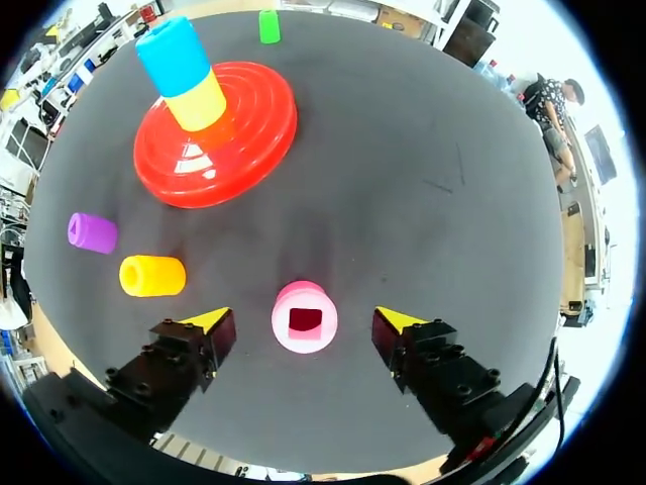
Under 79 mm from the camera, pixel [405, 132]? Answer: no
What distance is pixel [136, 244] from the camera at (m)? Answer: about 0.155 m
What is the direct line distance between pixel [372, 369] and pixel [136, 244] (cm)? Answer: about 24.4 cm
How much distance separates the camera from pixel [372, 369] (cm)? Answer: about 15.1 cm
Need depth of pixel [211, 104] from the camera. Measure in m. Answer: about 0.136 m
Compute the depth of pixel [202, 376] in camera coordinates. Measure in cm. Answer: about 6.6 cm
